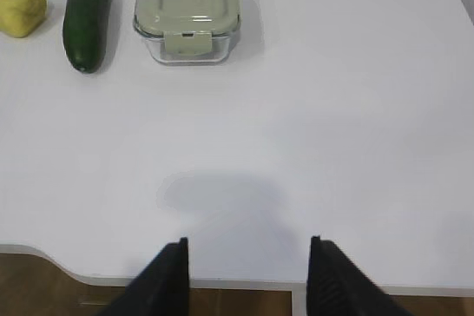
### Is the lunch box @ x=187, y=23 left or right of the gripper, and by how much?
left by 5.2 cm

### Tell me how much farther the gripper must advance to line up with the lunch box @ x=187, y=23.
34.1 cm

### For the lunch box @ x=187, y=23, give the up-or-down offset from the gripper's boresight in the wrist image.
up by 4.0 cm

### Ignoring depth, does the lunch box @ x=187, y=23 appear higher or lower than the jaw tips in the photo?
higher

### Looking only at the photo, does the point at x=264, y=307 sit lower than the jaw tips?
yes

